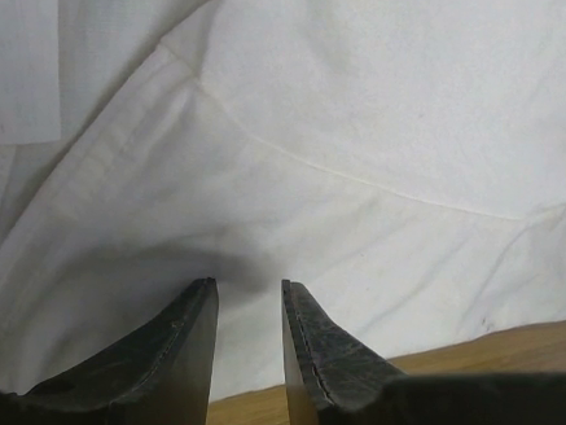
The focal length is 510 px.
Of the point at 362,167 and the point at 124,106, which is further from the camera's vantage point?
the point at 362,167

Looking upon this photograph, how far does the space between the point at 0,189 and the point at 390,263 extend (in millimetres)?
126

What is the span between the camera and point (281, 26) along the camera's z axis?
0.115 metres

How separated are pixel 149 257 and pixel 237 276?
0.103 feet

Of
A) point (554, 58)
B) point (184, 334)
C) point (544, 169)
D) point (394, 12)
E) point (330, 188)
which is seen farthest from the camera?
point (544, 169)

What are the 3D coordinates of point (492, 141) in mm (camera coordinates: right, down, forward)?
(72, -24, 177)

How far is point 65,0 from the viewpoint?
0.099 metres

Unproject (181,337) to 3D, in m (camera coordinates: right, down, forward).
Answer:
(-0.020, 0.024, 0.098)

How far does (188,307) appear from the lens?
4.58 inches

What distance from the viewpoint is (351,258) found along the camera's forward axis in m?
0.170

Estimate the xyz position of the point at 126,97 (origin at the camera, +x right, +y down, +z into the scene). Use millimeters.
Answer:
(-34, -24, 108)

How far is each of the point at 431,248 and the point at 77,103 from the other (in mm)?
134

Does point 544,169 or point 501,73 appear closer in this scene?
point 501,73

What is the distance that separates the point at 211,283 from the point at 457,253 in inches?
4.25

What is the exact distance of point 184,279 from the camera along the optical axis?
0.461 ft

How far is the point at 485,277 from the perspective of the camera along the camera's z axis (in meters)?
0.222

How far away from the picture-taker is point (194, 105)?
113 millimetres

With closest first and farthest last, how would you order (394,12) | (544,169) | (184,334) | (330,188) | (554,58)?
(184,334)
(394,12)
(330,188)
(554,58)
(544,169)

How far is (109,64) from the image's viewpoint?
0.350ft

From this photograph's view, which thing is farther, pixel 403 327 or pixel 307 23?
pixel 403 327

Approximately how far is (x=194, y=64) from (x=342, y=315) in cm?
10.8

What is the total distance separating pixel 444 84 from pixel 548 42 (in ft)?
0.150

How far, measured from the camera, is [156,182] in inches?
4.61
